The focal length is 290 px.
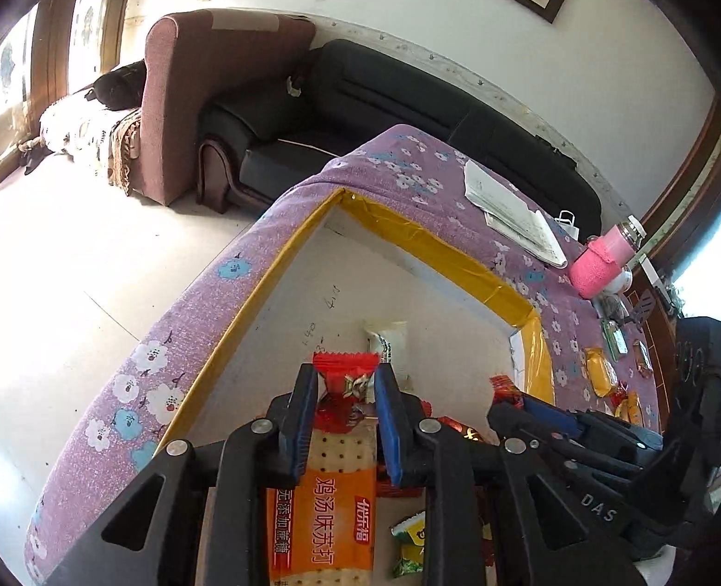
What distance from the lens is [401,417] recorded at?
0.081 m

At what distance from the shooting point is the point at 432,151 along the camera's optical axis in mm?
483

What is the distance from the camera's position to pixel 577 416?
0.129m

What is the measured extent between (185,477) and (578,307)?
0.503m

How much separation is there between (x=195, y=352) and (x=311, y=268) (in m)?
0.094

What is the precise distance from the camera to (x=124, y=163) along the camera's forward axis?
856 millimetres

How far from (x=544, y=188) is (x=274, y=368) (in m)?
1.575

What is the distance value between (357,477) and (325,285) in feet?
0.412

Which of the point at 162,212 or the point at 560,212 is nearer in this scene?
the point at 162,212

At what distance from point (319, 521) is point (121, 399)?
4.79 inches

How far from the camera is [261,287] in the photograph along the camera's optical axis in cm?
13.7

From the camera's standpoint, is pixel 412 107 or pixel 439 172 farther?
pixel 412 107

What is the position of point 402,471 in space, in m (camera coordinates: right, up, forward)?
(0.012, -0.046, 0.063)

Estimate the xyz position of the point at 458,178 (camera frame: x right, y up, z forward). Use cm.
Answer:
(17.5, 20.1, 45.4)

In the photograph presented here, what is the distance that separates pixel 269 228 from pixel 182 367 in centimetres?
13.0

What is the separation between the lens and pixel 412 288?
232 millimetres

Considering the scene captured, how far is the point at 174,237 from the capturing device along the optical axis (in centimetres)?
101.5

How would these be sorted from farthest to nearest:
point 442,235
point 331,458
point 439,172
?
1. point 439,172
2. point 442,235
3. point 331,458

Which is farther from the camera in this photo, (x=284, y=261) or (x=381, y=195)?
(x=381, y=195)

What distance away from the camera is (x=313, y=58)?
1.073 m

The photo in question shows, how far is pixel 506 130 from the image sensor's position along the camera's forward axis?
1106mm

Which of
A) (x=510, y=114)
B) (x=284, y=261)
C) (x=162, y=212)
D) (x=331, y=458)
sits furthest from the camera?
(x=510, y=114)

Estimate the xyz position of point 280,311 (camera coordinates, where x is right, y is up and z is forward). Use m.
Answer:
(-0.047, -0.011, 0.163)
